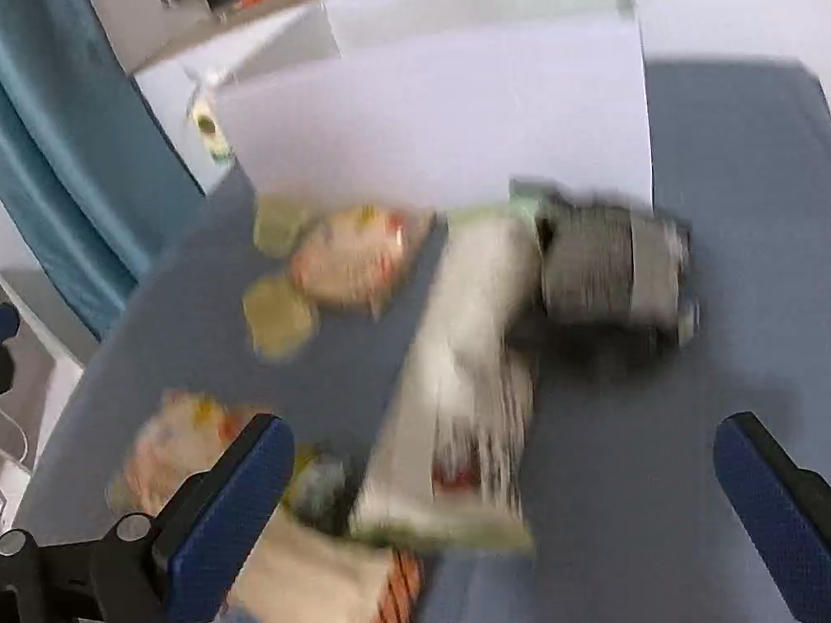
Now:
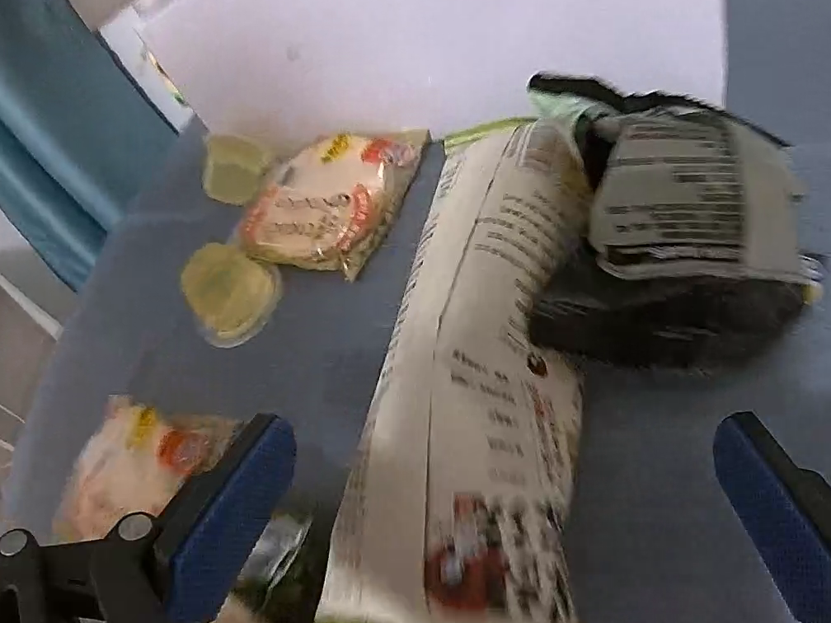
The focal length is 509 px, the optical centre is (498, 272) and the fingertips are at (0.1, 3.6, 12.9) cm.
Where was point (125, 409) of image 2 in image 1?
[186, 395]
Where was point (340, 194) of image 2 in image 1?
[368, 252]
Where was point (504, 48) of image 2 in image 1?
[494, 149]
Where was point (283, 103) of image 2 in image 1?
[319, 173]
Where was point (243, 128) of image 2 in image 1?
[286, 191]
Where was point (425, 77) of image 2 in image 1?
[435, 166]
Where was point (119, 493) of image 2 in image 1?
[183, 459]
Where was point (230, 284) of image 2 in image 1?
[279, 312]
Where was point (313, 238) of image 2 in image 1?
[348, 282]
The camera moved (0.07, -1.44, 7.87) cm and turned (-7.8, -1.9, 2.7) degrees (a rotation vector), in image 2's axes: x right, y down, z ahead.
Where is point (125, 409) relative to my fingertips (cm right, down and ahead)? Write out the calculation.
Same point in image 1: (186, 395)
Lens distortion: too large to triangulate
Depth ≈ 17.5 cm
Right of the camera ≈ -16.6 cm
Down from the camera ≈ 6.1 cm
Offset = (right, down, depth) − fingertips = (-16.6, 6.1, 17.5) − (0.1, 3.6, 12.9) = (-16.7, 2.5, 4.6) cm
Between the fingers? no
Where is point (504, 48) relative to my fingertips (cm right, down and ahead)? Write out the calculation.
Same point in image 1: (494, 149)
Lens distortion: too large to triangulate
Depth ≈ 18.8 cm
Right of the camera ≈ 0.2 cm
Down from the camera ≈ -8.9 cm
Offset = (right, down, depth) − fingertips = (0.2, -8.9, 18.8) − (0.1, 3.6, 12.9) = (0.1, -12.5, 5.9) cm
Between the fingers? no
